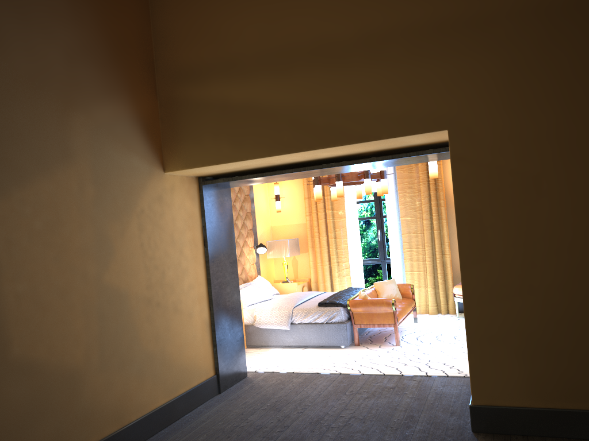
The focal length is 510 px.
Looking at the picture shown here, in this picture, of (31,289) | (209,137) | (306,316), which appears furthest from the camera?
(306,316)

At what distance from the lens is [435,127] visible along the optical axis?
3728mm

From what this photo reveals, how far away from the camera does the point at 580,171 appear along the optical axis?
3.39m

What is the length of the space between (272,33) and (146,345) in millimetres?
2780

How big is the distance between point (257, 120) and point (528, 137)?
208cm

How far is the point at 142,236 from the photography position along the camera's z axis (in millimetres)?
4275

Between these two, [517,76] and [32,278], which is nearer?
[32,278]

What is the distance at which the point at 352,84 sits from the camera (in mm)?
3952

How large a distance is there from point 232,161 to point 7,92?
1751mm

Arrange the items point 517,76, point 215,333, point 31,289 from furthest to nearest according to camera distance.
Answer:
point 215,333, point 517,76, point 31,289

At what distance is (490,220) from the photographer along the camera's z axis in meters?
3.61

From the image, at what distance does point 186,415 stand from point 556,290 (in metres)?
3.23

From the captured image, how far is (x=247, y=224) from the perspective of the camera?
849cm

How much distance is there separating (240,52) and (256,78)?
28 centimetres

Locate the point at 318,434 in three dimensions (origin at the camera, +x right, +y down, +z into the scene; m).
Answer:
(0.19, 1.56, 3.90)

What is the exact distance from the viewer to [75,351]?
3.52 m

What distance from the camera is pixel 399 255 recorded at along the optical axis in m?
8.49

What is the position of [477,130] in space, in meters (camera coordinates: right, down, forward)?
(1.30, -0.72, 3.62)

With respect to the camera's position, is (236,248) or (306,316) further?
(236,248)

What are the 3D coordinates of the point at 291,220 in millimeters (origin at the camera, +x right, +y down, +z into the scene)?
(-48, -192, 9373)

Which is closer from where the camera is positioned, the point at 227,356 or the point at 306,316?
the point at 227,356

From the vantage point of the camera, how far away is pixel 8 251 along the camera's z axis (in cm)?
311

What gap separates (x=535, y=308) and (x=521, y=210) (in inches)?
26.8
